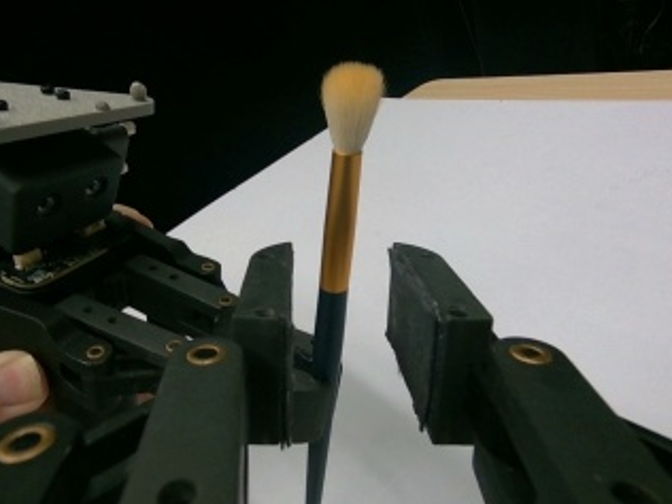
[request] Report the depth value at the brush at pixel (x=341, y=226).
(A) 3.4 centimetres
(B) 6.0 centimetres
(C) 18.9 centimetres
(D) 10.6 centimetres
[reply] D
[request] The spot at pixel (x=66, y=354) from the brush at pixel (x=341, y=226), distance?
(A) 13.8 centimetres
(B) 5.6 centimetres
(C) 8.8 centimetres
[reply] C
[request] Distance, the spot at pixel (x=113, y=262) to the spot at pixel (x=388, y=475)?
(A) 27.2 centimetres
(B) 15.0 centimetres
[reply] B
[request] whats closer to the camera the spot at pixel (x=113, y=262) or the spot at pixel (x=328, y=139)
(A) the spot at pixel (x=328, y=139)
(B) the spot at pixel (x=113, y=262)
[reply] B
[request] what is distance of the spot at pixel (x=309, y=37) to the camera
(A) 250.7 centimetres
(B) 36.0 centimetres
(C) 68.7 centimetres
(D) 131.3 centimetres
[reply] D
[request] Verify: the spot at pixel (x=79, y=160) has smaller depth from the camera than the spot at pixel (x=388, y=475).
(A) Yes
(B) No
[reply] A
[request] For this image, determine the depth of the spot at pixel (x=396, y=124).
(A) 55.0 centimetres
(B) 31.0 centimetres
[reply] A
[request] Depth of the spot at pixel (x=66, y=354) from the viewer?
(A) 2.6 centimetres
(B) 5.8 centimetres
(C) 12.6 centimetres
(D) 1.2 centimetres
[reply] C
